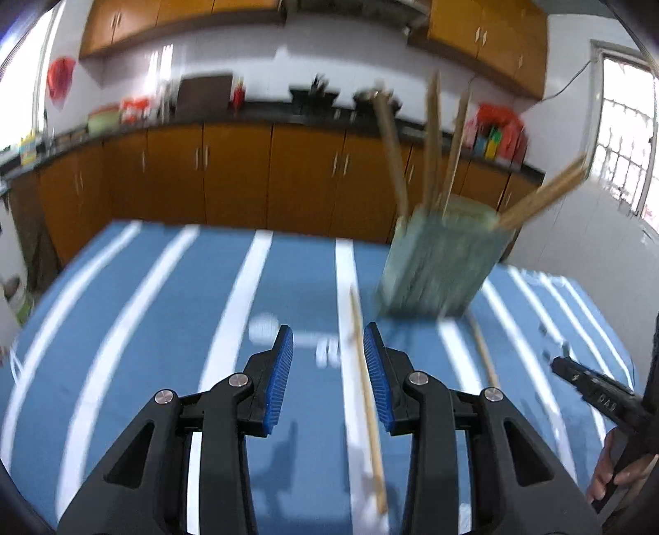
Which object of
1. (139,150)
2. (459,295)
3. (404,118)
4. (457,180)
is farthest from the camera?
(404,118)

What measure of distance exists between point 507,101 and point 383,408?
2.619m

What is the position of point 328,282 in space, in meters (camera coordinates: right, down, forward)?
(0.000, 0.021, 0.343)

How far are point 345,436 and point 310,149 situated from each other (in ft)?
4.269

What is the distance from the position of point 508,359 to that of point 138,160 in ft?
5.825

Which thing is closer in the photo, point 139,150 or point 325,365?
point 325,365

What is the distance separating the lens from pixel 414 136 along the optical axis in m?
1.229

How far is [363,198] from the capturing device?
1428mm

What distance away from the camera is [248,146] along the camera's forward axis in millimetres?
1183

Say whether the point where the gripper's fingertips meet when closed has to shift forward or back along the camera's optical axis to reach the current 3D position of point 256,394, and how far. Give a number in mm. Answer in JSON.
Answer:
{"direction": "back", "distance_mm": 58}

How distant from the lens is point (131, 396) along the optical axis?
16.1cm

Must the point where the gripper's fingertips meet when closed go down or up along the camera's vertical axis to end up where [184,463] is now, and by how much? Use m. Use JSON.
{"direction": "down", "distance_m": 0.024}

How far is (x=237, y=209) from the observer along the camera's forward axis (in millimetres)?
1393

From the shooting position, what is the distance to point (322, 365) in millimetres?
239

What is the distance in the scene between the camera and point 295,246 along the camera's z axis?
1.317ft

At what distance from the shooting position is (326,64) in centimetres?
136.4

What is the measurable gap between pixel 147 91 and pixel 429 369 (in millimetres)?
2358

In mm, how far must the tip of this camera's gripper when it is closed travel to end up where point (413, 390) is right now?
65

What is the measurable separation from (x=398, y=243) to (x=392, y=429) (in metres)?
0.229

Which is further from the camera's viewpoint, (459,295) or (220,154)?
(220,154)

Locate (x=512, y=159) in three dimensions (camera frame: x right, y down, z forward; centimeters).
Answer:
(143.8, -84.8, 146.9)

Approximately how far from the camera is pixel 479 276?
27.2 centimetres

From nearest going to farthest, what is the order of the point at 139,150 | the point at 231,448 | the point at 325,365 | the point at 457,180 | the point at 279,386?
the point at 231,448
the point at 279,386
the point at 325,365
the point at 139,150
the point at 457,180

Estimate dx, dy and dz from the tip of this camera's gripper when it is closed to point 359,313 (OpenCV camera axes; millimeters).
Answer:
(38, 22, 175)

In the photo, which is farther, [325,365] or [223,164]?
[223,164]

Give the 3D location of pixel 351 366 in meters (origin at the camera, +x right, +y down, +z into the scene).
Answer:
(0.024, 0.099, 0.243)

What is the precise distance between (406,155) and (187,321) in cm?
138.0
